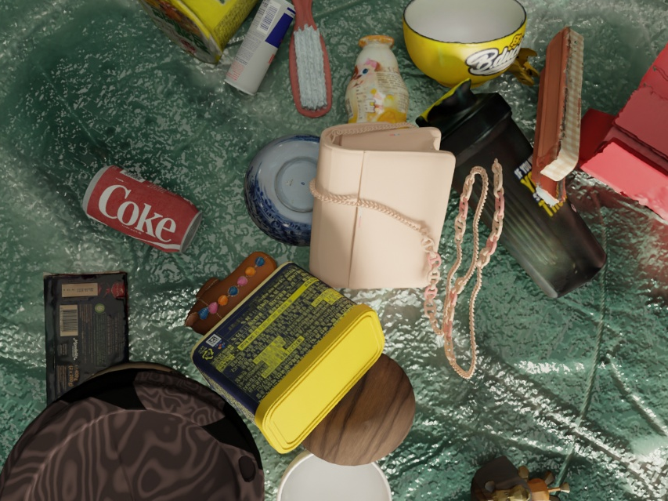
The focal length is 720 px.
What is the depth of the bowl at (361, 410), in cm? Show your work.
Opposite edges: (401, 367), (318, 457)
Physical size across the line of sight: about 11.3 cm
Apparent size = sqrt((401 - 318)^2 + (457 - 367)^2) = 122 px
Distance = focal length * physical size / apparent size = 720 * 11.3 / 122 = 66.7 cm
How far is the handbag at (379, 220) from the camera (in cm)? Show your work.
Opposite edges: (325, 130), (469, 377)
Physical size across the line of sight: about 23.9 cm
Apparent size = sqrt((469 - 325)^2 + (377 - 130)^2) = 286 px
Distance = focal length * physical size / apparent size = 720 * 23.9 / 286 = 60.2 cm
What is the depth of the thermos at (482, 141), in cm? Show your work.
Opposite edges: (445, 94), (575, 289)
Physical size across the line of sight: about 22.6 cm
Apparent size = sqrt((575 - 445)^2 + (289 - 94)^2) = 234 px
Distance = focal length * physical size / apparent size = 720 * 22.6 / 234 = 69.5 cm
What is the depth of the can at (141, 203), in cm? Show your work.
Opposite edges: (88, 185), (194, 234)
Physical size across the line of sight: about 10.8 cm
Apparent size = sqrt((194 - 88)^2 + (234 - 185)^2) = 117 px
Distance = focal length * physical size / apparent size = 720 * 10.8 / 117 = 66.5 cm
